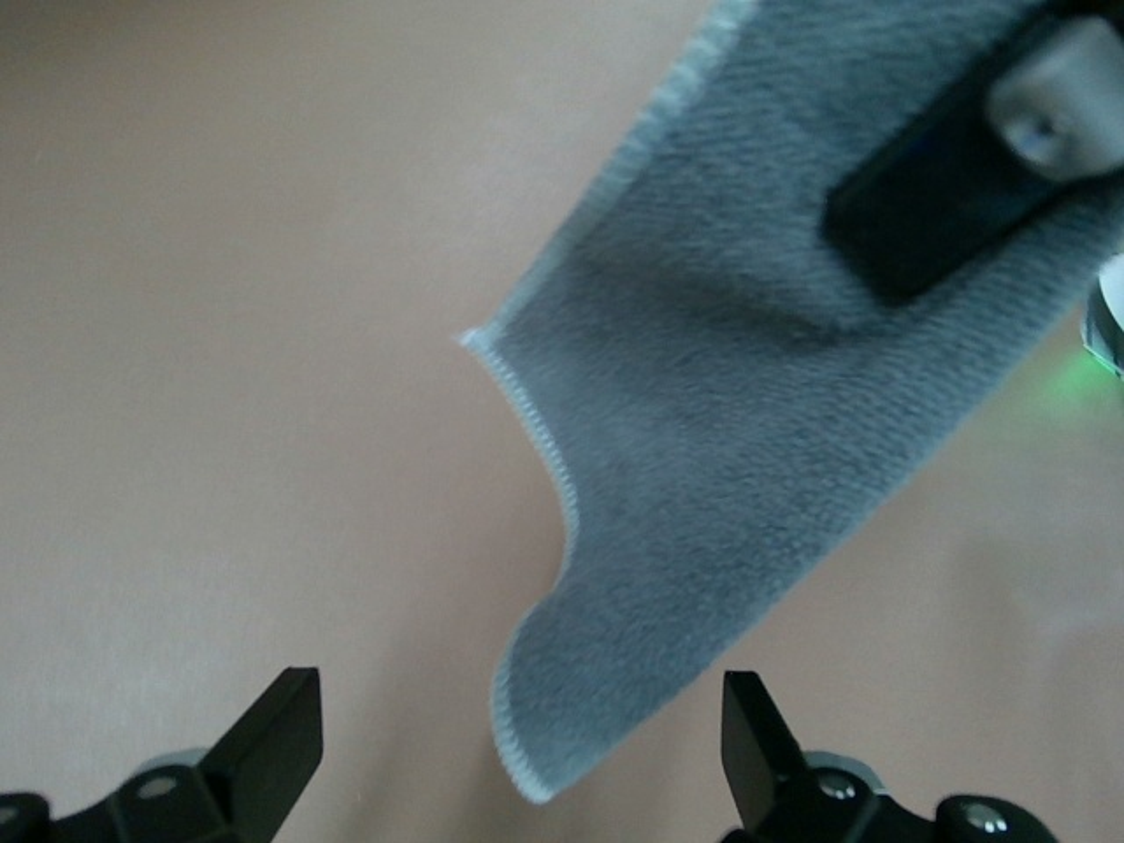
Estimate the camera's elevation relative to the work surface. The camera is at 36.7 centimeters.
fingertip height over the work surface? The drop is 20.0 centimeters.
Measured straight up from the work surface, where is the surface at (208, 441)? Its height is 0.0 centimeters.
